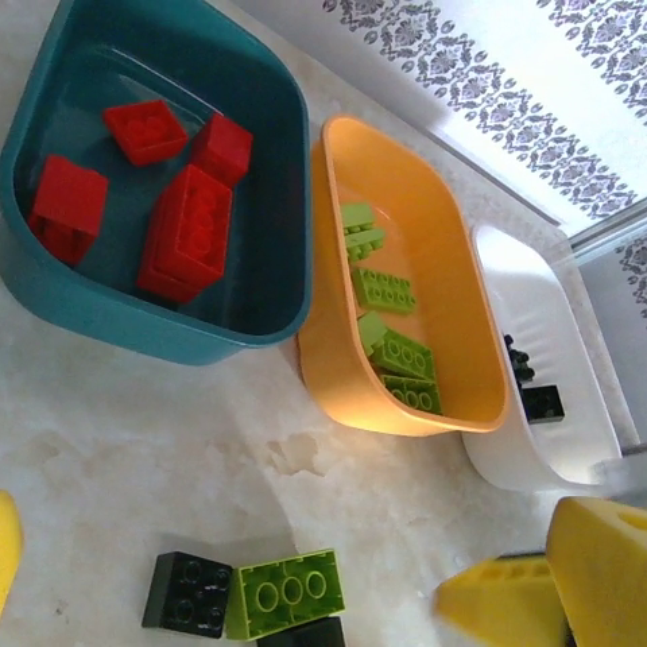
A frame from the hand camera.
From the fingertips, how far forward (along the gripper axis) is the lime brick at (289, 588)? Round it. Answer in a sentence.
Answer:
Along the gripper's pointing direction, the lime brick at (289, 588) lies ahead of the fingertips by 5 in.
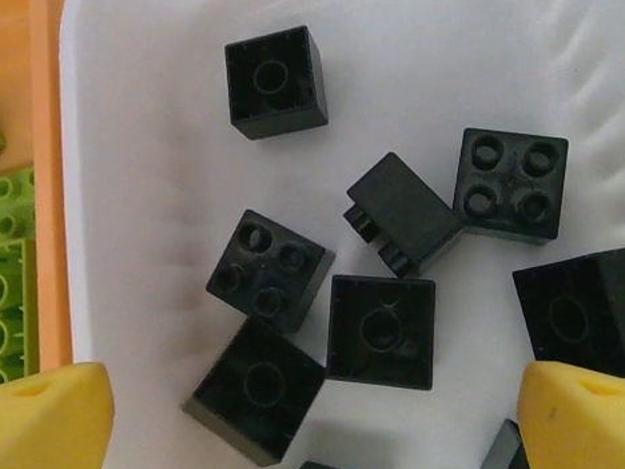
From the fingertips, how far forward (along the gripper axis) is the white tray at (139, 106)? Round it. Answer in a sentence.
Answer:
Along the gripper's pointing direction, the white tray at (139, 106) lies ahead of the fingertips by 4 in.
